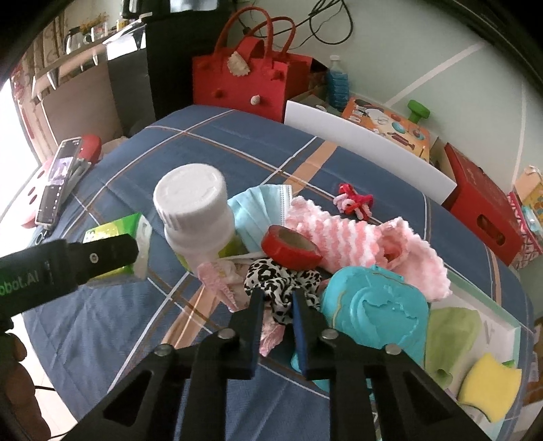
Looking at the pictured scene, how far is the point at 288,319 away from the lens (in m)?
0.122

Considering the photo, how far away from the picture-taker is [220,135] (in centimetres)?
32.1

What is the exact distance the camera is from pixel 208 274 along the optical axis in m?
0.140

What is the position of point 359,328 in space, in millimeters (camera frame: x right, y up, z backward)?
(46, -48, -99)

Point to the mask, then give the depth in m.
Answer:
[261, 210], 0.216 m

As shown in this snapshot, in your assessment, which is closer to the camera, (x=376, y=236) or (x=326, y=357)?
(x=326, y=357)

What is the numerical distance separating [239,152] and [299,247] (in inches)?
8.05

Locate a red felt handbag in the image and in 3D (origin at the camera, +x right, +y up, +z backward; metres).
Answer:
[244,78], at (-0.071, 0.382, -0.383)

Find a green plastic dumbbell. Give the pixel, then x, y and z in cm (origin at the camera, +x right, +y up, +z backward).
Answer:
(418, 112), at (41.2, 36.5, -40.9)

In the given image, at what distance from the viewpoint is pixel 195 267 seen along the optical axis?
0.529 ft

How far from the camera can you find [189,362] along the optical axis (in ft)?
0.210

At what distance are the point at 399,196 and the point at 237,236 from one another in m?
0.269

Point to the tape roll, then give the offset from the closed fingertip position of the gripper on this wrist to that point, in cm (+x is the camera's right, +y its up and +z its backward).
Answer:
[288, 246], offset (1.0, 3.1, -3.2)

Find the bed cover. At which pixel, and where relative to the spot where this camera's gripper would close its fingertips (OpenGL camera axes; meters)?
(143,322), offset (-0.127, -0.043, -0.029)

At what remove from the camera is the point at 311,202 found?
0.198 meters

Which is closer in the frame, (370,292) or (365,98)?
(370,292)

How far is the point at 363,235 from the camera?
143 millimetres

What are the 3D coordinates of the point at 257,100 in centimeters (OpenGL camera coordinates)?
(-4.1, 32.3, -40.6)

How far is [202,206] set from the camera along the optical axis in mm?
118

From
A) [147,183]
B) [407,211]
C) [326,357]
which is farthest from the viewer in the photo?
[407,211]

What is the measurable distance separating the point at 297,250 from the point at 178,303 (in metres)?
0.121

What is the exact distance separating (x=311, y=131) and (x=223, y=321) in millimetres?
399

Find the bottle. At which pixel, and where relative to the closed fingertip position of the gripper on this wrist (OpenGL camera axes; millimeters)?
(195, 217), offset (-48, 50, 11)
